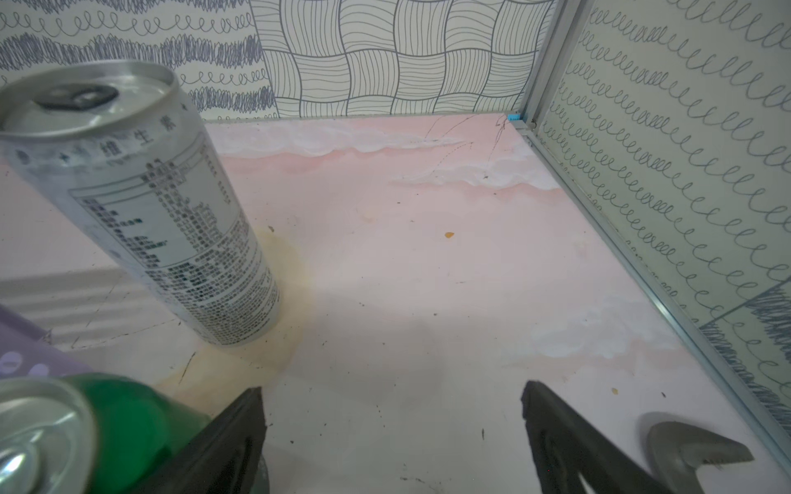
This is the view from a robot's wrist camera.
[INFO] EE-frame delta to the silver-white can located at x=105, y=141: Left by 0.09 metres; up by 0.08 metres; forward by 0.03 metres.
